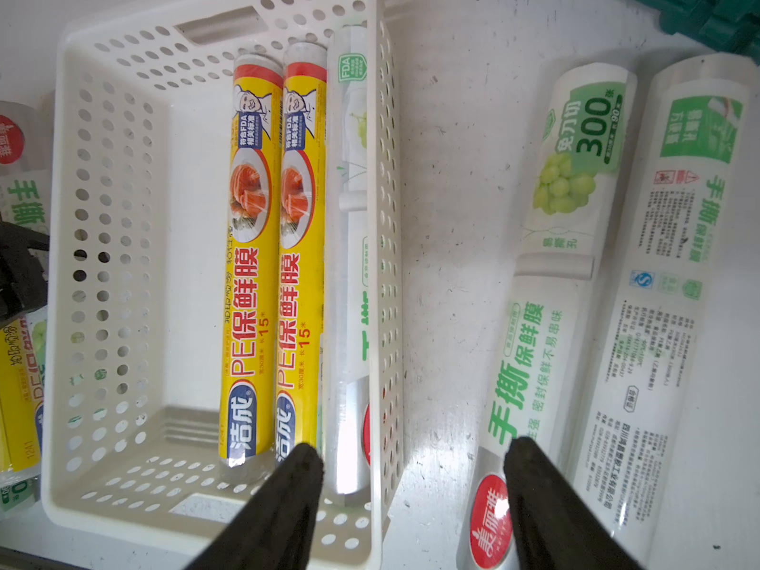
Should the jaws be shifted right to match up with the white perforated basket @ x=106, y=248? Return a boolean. False
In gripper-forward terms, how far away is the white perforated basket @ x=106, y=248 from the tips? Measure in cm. About 18.5 centimetres.
